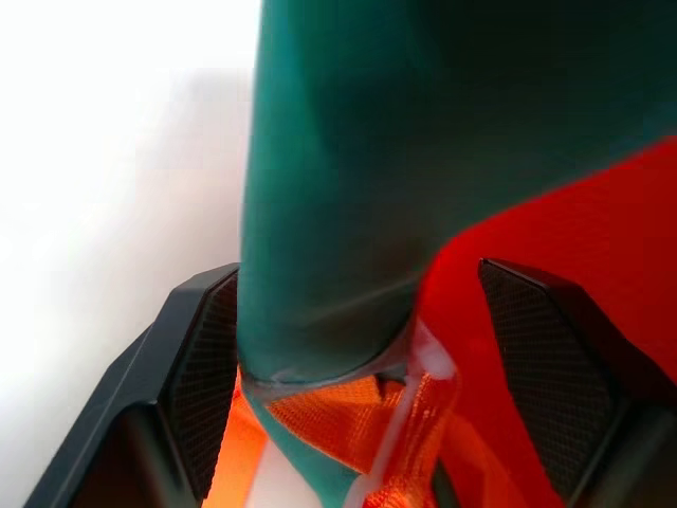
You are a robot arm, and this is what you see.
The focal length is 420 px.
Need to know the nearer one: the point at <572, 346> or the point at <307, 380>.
The point at <572, 346>.

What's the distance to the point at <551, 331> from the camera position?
Around 71 millimeters.

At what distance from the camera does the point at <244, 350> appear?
Around 81 millimeters.

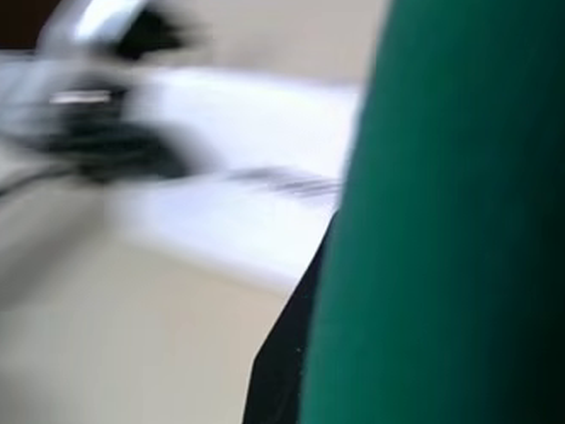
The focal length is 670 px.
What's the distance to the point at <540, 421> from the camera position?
Around 55 millimeters.

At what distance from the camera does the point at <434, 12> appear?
Around 52 millimeters.

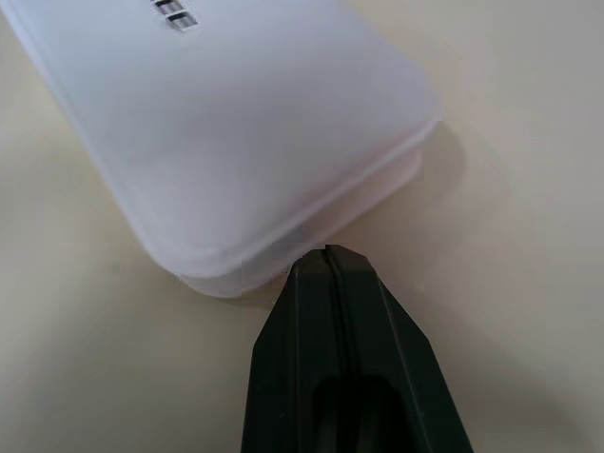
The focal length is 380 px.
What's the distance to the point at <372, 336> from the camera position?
Around 62 millimeters.

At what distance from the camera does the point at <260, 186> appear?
Around 82 millimeters.

